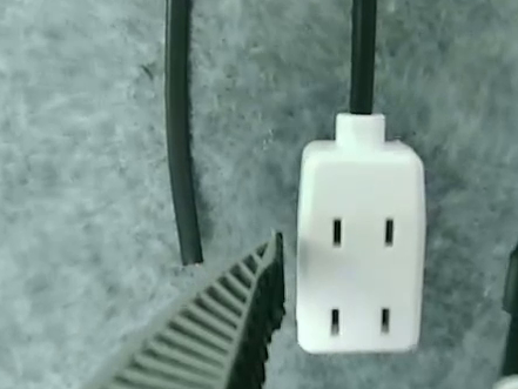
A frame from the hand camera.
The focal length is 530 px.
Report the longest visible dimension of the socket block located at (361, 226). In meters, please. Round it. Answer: 0.06 m
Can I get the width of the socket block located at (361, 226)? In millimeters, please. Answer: 29 mm
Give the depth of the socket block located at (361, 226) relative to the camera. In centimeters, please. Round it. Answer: 12 cm
